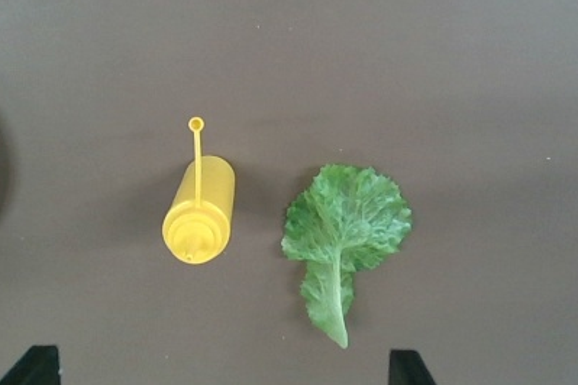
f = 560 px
Q: Suppose the gripper grabbed at its current spot and missed the green lettuce leaf @ (348, 220); from the camera's view, was the green lettuce leaf @ (348, 220) to the left or right of the miss?
A: Right.
Q: Seen from the camera, does reaching the yellow squeeze bottle @ (197, 222) from its left put the hand between the green lettuce leaf @ (348, 220) and the yellow squeeze bottle @ (197, 222)?
A: No.
Q: Which half of the picture would contain the yellow squeeze bottle @ (197, 222), right or left, after a flip that keeps the left and right edges where they are?
A: Left.
